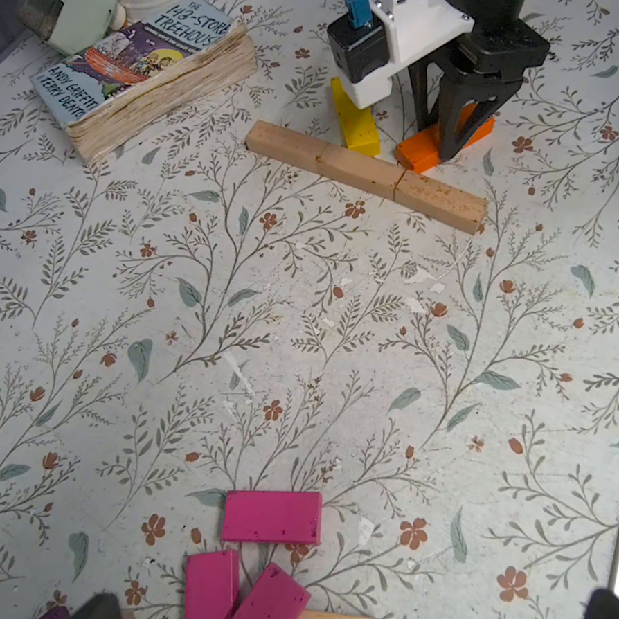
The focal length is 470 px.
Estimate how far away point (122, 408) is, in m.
0.340
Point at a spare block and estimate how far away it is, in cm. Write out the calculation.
Location: (269, 515)
Opposite edges: (224, 515), (321, 519)
Span in the image = √((321 − 224)² + (519 − 515)²) = 97 px
Real span ≈ 6.1 cm
Distance from the camera = focal length × real span ÷ span in the image = 470 × 6.1 ÷ 97 = 29.6 cm
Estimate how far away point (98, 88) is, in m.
0.443
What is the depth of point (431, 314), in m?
0.354
